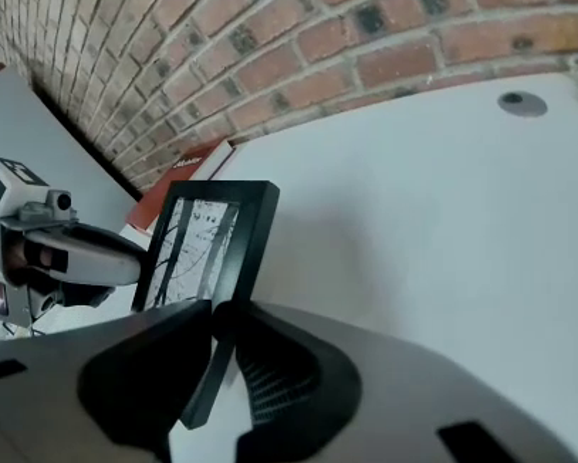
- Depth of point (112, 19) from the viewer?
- ~20.6 cm.
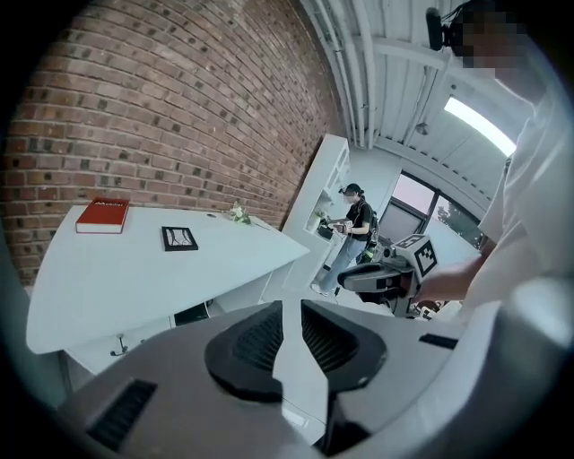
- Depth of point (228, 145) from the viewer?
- ~70.1 cm.
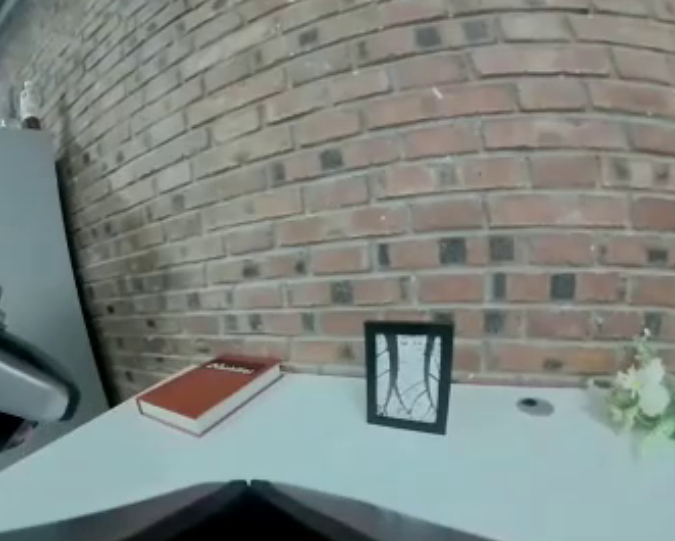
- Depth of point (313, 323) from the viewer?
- ~60.3 cm.
